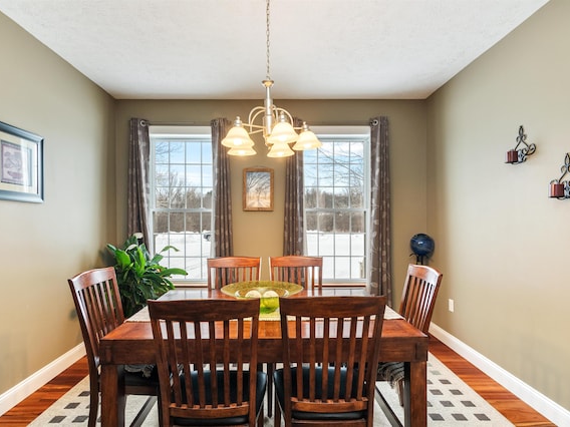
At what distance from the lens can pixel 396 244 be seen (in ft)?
14.4

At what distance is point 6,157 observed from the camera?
2570 millimetres

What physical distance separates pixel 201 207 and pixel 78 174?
138cm

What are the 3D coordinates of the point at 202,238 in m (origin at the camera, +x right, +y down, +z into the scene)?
(-1.02, 0.30, 4.47)

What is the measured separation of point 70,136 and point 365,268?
11.4 feet

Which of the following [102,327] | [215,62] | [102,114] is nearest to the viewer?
[102,327]

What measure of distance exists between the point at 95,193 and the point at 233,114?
177 centimetres

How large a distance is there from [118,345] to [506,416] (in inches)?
98.1

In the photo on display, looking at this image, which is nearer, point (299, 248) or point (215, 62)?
point (215, 62)

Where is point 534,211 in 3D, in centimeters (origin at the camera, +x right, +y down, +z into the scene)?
(178, -1, 262)

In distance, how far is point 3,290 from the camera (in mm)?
2535

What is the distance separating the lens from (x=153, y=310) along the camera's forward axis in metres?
1.44

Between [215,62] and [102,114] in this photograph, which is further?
[102,114]

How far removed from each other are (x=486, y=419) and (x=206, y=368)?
2086mm

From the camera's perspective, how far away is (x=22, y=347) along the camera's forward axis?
2.71 metres

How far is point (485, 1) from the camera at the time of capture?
8.00 ft

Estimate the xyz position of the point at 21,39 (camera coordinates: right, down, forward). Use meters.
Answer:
(-1.99, -1.31, 2.73)

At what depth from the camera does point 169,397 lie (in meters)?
1.57

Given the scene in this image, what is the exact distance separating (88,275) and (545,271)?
2.94 m

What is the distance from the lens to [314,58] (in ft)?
10.6

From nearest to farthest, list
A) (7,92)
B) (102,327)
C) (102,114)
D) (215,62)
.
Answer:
(102,327), (7,92), (215,62), (102,114)

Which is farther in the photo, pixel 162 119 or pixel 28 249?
pixel 162 119

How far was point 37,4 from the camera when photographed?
243 cm
